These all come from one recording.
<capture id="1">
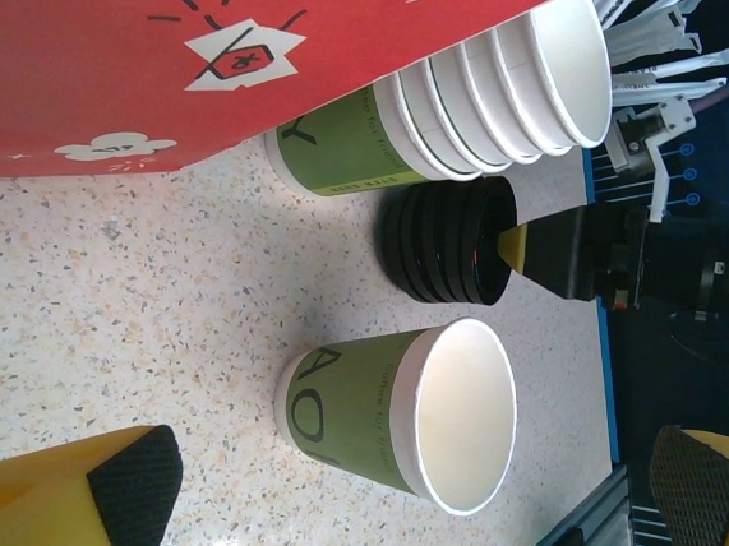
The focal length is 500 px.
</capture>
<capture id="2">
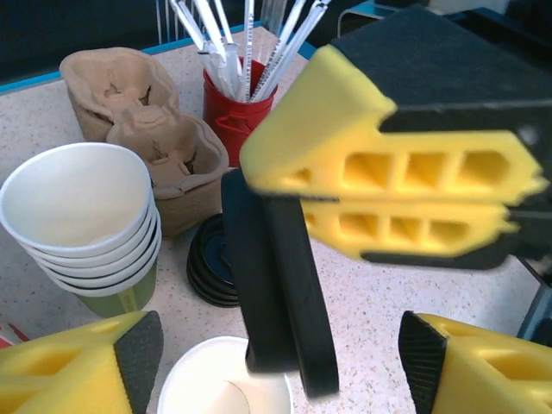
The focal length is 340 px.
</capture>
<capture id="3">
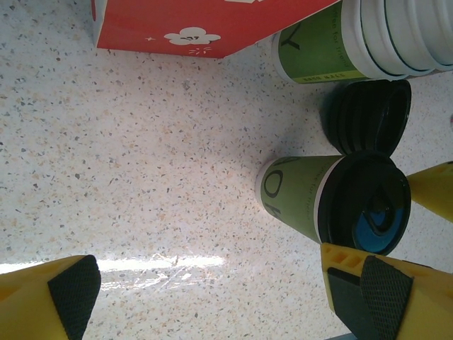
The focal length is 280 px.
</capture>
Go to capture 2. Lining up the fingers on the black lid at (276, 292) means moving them 0.1 cm to the left and 1.6 cm up.
